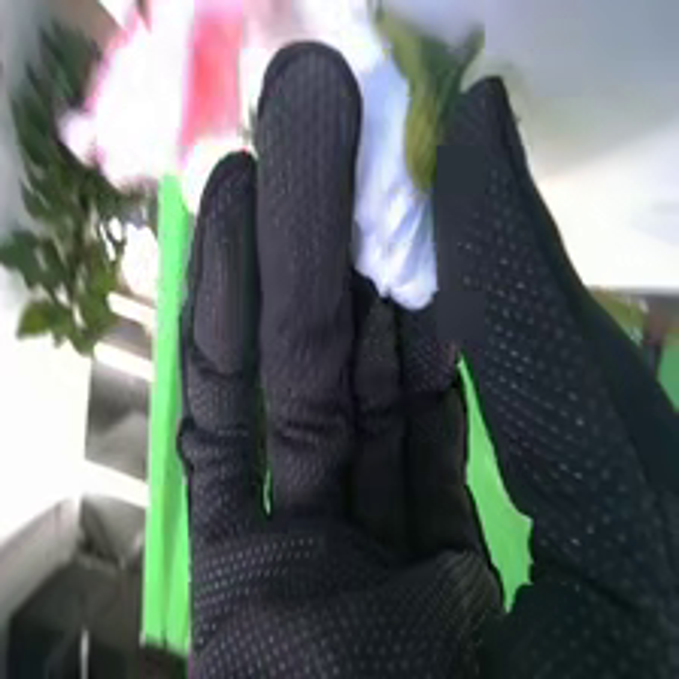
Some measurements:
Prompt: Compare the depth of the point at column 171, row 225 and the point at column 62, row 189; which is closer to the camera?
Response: The point at column 171, row 225 is in front.

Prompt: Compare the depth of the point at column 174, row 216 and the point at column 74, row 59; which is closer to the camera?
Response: The point at column 174, row 216 is in front.

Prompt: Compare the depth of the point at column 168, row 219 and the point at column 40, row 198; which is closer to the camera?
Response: The point at column 168, row 219 is in front.

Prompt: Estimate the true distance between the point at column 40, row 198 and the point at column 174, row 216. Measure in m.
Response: Just about 1.80 meters.

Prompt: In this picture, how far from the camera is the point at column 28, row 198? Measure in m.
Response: 2.23 meters from the camera.

